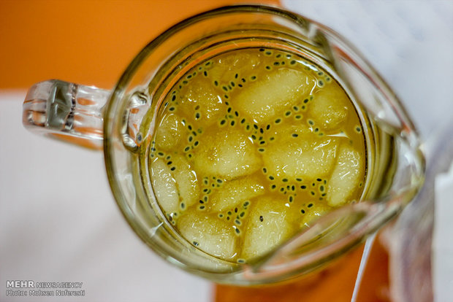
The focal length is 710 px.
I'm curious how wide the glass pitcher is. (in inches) Looks like 5.4 inches.
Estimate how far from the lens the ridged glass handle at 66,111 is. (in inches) I'd say 13.5 inches.
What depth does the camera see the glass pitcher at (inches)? Close to 14.4 inches.
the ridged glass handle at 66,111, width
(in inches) It's about 1.1 inches across.
